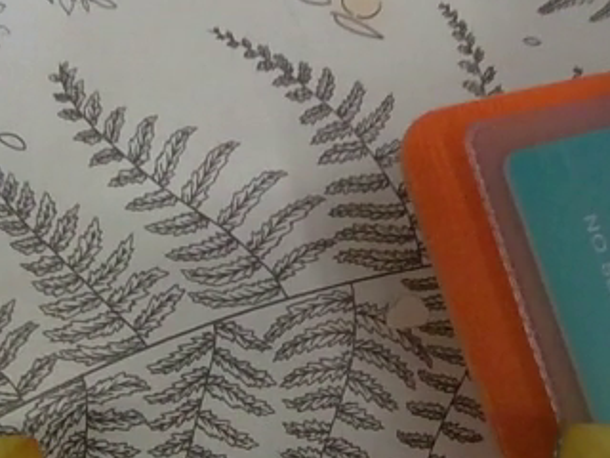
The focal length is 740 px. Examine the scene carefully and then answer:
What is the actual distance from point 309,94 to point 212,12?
23 millimetres

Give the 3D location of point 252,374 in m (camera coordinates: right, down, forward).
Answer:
(-0.009, 0.024, 0.126)

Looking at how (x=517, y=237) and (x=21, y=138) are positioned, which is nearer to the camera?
(x=517, y=237)

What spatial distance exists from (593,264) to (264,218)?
5.4 centimetres

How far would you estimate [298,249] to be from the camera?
130mm

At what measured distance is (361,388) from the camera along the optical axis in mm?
128

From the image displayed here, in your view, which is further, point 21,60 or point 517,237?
point 21,60

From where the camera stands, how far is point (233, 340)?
12.6 centimetres

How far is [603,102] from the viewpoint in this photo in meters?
0.115

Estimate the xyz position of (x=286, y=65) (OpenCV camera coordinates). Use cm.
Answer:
(-0.3, -3.0, 13.5)

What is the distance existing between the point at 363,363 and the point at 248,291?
0.076 ft

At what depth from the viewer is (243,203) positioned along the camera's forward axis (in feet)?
0.426

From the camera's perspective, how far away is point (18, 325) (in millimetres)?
122

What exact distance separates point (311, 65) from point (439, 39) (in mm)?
25

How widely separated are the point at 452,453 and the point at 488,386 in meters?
0.026

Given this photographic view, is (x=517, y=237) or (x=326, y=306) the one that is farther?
(x=326, y=306)

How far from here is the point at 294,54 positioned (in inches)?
5.32

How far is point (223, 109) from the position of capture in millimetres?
132

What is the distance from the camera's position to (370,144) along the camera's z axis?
0.134m

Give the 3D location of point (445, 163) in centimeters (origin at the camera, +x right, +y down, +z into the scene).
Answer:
(2.0, -0.9, 10.6)

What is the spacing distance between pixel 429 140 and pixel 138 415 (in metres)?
0.065
